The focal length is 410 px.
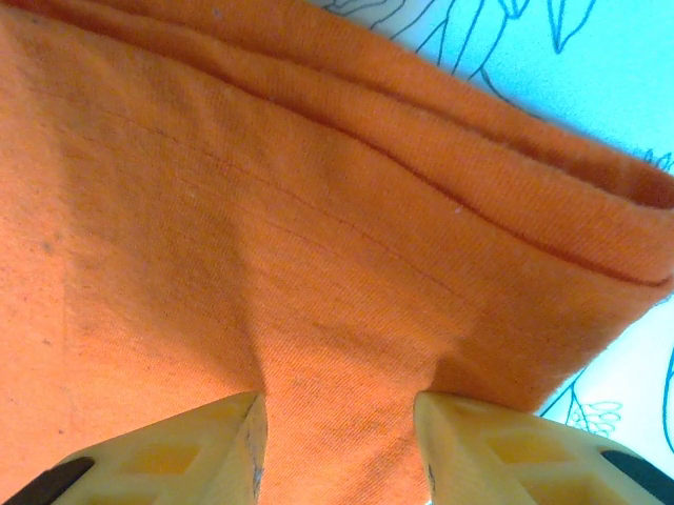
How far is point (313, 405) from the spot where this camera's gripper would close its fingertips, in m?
0.008

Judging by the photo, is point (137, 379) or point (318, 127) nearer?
point (318, 127)

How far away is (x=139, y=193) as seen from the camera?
3.39 inches

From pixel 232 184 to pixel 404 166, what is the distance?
0.033 meters

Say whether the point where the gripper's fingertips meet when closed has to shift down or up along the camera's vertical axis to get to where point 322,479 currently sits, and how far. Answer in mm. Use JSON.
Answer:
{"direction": "down", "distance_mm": 25}

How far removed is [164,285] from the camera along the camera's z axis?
0.093 m

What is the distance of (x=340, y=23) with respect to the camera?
0.060m

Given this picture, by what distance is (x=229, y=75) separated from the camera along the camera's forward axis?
7.0 cm

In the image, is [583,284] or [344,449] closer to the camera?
[583,284]

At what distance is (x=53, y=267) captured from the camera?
0.101 metres

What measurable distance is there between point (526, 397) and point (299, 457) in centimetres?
5.9

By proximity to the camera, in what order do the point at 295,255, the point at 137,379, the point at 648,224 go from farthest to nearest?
1. the point at 137,379
2. the point at 295,255
3. the point at 648,224

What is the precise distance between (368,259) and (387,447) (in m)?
0.049

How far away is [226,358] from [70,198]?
0.166ft

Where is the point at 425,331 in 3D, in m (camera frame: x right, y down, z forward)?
(0.017, 0.015, 0.079)

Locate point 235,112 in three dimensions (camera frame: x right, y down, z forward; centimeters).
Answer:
(-1.9, -2.5, 7.2)

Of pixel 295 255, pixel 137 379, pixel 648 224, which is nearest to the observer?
pixel 648 224

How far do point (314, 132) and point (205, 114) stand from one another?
21 millimetres

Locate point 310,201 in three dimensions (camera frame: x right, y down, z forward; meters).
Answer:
(-0.006, -0.009, 0.076)

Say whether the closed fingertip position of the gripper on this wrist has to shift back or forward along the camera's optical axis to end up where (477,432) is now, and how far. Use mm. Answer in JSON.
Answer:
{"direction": "back", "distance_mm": 24}

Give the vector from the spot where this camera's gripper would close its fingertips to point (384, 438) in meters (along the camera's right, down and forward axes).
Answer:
(0.009, 0.007, 0.001)

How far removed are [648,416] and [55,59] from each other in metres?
0.133

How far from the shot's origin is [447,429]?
74mm

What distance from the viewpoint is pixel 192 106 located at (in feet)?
0.244

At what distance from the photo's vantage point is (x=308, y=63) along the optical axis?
65 mm

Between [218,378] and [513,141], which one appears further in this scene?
[218,378]

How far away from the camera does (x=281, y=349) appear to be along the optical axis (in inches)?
3.62
